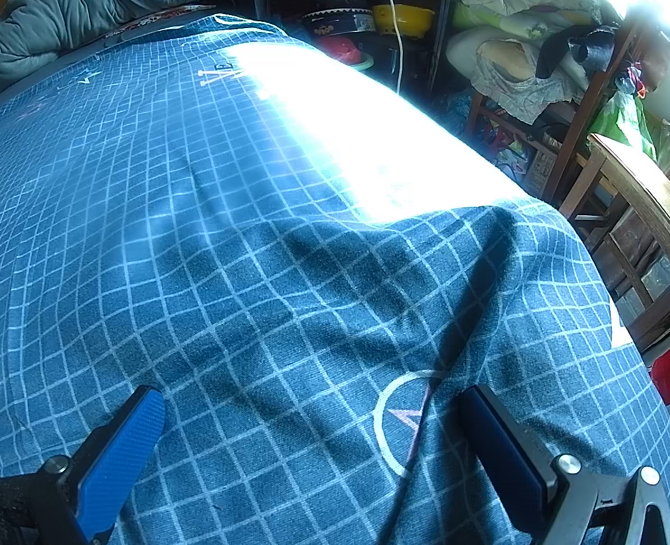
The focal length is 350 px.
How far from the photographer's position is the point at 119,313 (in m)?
0.15

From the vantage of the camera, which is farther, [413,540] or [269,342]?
[269,342]

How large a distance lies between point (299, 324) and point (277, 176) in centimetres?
11.2

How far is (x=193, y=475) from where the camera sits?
0.11 metres

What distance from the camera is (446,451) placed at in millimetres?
112

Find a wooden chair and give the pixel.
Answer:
(651, 209)

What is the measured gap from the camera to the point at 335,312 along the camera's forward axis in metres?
0.15

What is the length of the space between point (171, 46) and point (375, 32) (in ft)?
2.44

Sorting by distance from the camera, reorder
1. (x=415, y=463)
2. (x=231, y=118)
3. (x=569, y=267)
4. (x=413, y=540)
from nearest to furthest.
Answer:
(x=413, y=540), (x=415, y=463), (x=569, y=267), (x=231, y=118)

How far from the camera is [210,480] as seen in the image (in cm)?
10.6

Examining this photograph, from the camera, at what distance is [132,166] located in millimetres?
237

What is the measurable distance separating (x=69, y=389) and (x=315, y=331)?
12.8 centimetres

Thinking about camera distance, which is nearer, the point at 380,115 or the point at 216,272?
the point at 216,272

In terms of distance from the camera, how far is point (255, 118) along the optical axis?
0.27m

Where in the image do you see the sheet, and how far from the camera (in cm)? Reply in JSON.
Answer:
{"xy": [315, 288], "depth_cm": 16.2}

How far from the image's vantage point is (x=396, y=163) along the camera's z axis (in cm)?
23.2

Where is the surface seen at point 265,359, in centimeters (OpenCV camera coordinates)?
(-2.9, 3.6, 13.7)

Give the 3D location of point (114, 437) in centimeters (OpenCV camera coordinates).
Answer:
(-6.5, 4.8, 7.8)

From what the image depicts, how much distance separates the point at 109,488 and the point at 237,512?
1.98 inches
